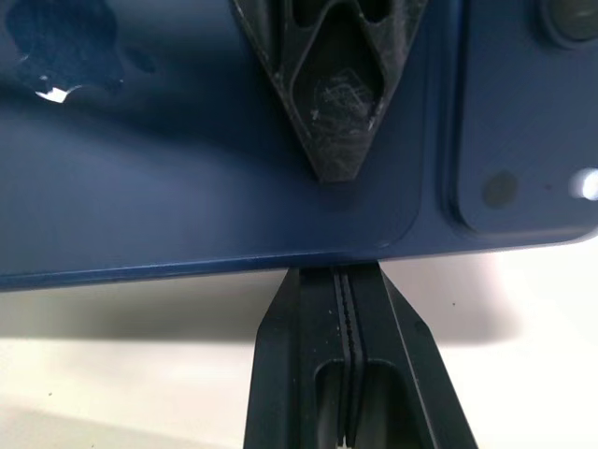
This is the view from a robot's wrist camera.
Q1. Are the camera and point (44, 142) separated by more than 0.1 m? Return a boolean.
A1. false

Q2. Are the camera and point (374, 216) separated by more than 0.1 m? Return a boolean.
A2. false

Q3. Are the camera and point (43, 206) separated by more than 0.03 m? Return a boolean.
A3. true

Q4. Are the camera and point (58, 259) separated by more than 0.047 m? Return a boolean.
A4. true

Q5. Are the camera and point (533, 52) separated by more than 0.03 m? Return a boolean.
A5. true

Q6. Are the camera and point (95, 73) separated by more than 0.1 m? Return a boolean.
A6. false

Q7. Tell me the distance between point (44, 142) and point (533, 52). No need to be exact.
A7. Roughly 0.09 m in a straight line.

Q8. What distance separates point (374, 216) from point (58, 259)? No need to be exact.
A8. Approximately 0.06 m.

